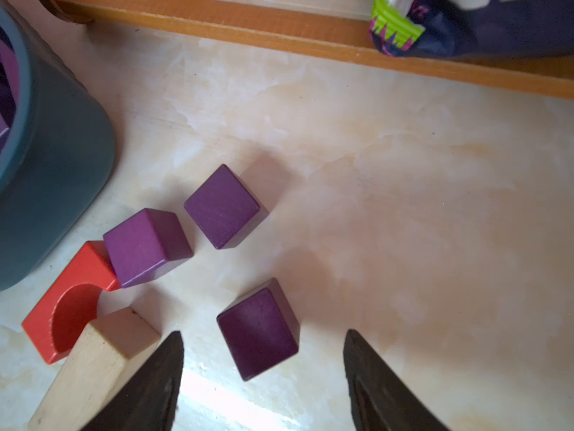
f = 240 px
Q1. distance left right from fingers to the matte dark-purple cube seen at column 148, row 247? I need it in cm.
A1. 5.8 centimetres left

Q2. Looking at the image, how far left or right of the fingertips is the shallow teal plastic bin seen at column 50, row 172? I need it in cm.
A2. 10.2 centimetres left

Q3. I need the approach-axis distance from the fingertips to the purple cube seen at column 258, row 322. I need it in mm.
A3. 14 millimetres

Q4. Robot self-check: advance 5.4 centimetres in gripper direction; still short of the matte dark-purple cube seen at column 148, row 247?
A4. no

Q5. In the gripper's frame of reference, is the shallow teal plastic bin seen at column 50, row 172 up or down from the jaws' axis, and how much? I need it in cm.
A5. 5.0 centimetres up

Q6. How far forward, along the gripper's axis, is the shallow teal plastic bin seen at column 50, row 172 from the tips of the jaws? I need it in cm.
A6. 4.7 centimetres

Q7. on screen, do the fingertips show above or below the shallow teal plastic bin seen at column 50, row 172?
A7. below

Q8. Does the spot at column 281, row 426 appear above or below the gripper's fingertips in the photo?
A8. below

